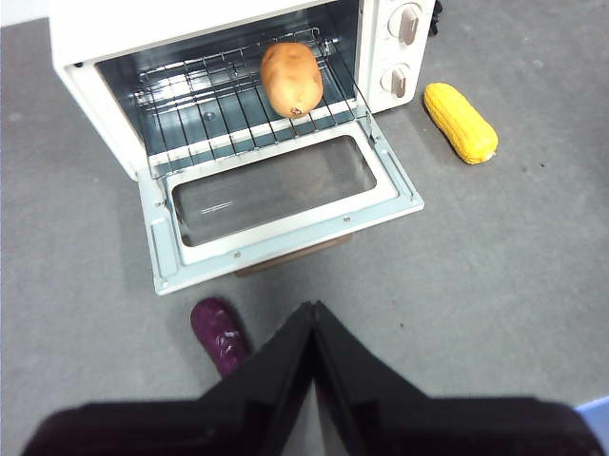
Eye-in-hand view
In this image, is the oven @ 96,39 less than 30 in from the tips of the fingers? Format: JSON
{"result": true}
